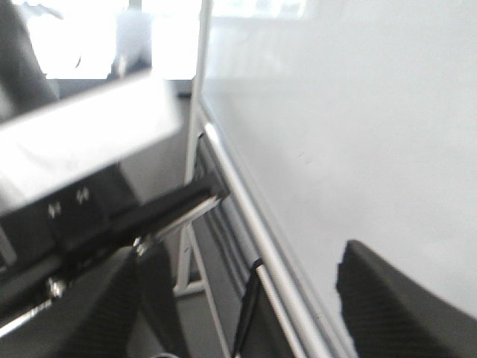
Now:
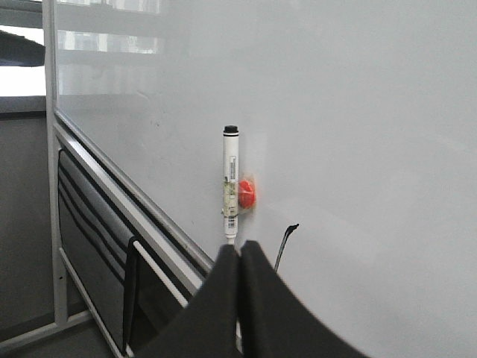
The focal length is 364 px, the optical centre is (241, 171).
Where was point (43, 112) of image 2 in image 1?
[189, 92]
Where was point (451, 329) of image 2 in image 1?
out of view
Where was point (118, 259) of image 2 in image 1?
[240, 274]
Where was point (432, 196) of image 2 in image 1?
out of view
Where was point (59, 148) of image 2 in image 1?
[199, 133]
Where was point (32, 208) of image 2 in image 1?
[169, 184]
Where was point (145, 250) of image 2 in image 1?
[270, 282]
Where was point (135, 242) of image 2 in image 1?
[259, 268]
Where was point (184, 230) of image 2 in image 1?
[320, 295]
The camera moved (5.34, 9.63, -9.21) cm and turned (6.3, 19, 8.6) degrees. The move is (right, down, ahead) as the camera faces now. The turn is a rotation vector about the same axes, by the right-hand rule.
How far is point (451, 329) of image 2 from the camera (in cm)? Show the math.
Match in image 1: out of view, so can't triangulate
Depth ≈ 24.0 cm
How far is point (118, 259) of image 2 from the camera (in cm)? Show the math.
Match in image 1: (240, 274)
Lens distortion: small
With the camera's turn undone = (240, 274) rotated by (-6.3, -19, -8.6) degrees = (133, 334)
Disparity in y = 334 − 259 = 75 px
Pixels from centre = 334 − 171 = 163 px
Depth = (focal length × move down − pixels from centre × move ahead) ÷ disparity = (364 × 9.63 − 163 × (-9.21)) ÷ 75 = (3505.32 − (-1501.23)) ÷ 75 = 5006.55 ÷ 75 = 66.8 cm
